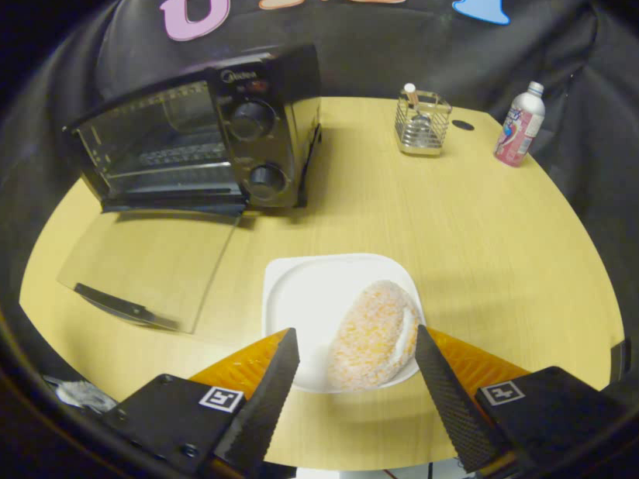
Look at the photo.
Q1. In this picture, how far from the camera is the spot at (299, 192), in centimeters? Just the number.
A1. 29.0

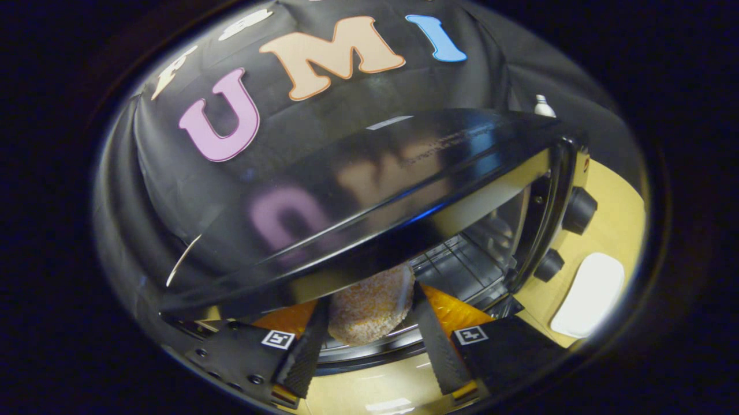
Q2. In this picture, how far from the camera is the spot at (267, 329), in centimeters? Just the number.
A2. 6.4

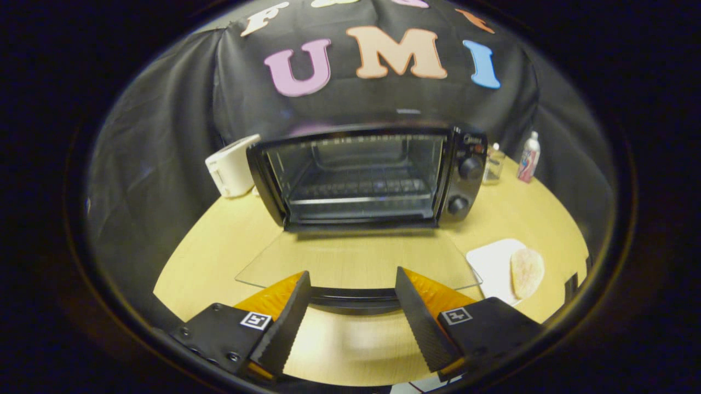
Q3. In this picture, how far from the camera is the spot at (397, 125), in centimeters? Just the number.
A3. 18.5

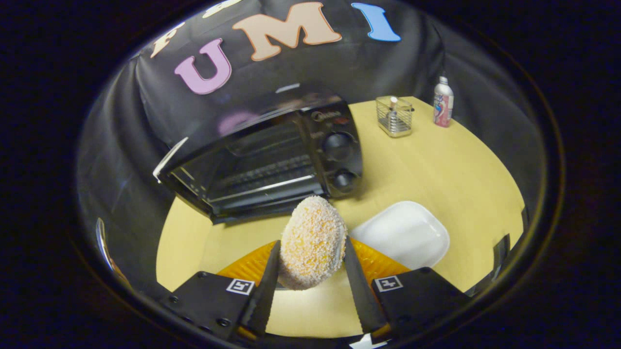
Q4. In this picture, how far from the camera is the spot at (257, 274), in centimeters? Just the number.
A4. 7.6

